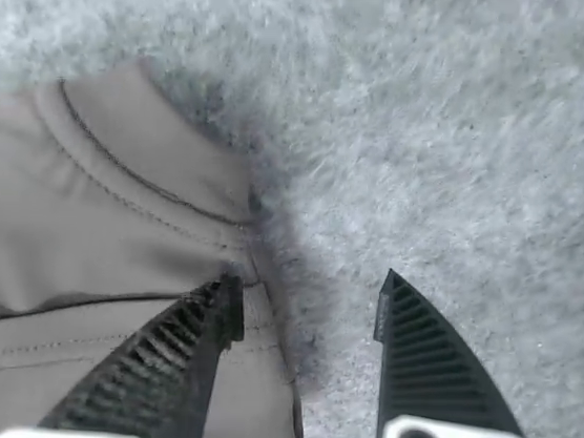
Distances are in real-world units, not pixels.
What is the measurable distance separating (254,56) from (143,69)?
30 millimetres

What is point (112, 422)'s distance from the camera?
8.0cm

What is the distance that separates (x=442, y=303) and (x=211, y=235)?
77 mm

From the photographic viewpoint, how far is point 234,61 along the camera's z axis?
0.124 meters

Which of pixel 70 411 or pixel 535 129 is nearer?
pixel 70 411

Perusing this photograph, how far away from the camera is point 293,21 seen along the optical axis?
0.394ft

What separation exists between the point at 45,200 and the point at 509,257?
0.450ft

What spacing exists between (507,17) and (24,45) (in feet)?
0.403

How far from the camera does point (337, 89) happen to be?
12.7 cm

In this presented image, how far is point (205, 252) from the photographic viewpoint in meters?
0.137

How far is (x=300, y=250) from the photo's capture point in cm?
14.8

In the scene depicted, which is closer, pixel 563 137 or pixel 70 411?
pixel 70 411

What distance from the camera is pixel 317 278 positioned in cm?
15.2

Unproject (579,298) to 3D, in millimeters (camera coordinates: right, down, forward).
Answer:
(90, 25, 153)

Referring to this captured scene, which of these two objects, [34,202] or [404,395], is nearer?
[404,395]

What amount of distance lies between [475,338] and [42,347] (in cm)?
14.3

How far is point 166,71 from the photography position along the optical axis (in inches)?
4.95

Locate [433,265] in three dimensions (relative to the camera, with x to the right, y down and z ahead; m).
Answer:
(0.043, 0.014, 0.149)

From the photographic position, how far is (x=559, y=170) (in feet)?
0.442

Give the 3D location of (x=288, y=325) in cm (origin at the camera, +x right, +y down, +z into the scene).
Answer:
(-0.1, 3.6, 16.0)

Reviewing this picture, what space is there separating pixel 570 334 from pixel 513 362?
0.067 ft
